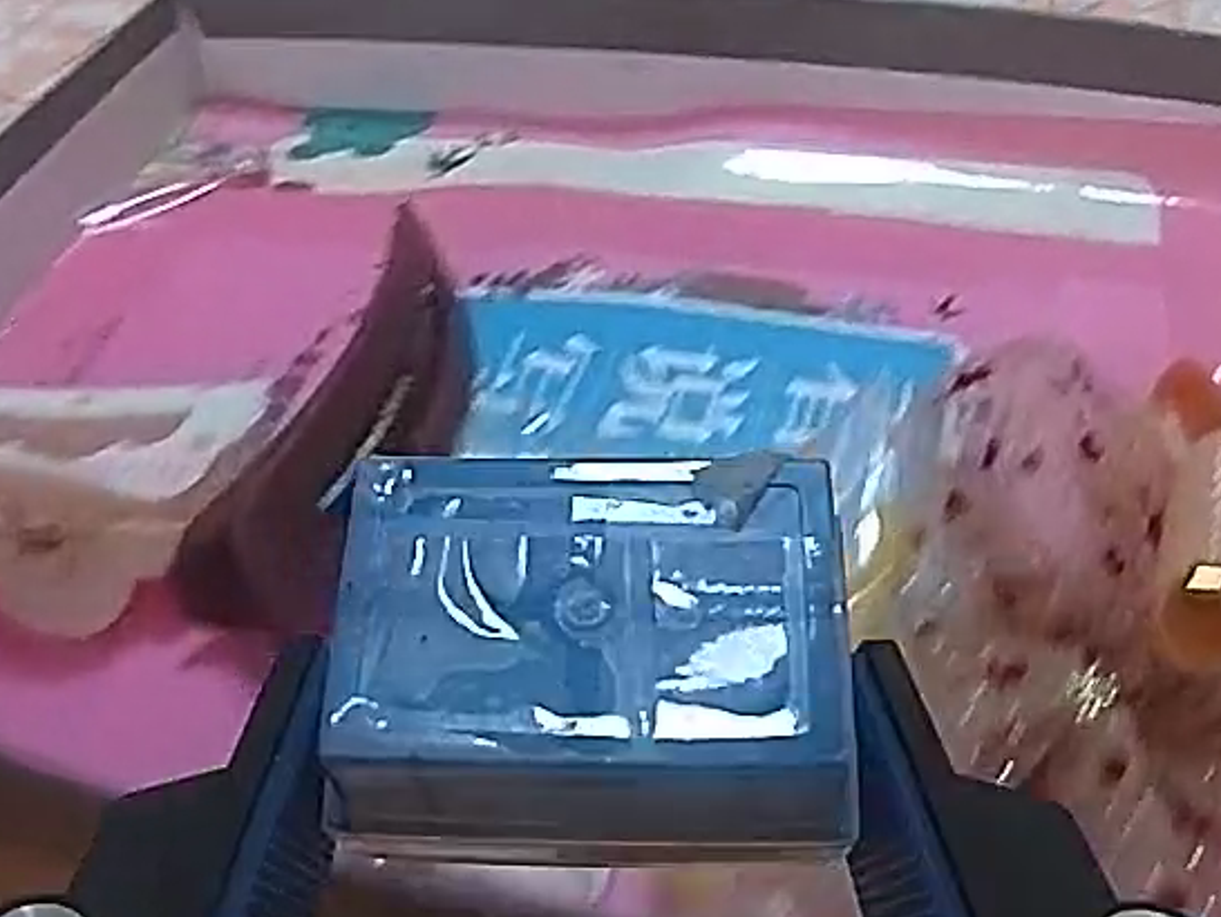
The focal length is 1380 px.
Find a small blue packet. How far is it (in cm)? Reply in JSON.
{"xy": [582, 660], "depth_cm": 10.3}
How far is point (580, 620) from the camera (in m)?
0.106
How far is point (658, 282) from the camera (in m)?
0.292
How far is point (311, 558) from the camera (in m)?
0.217
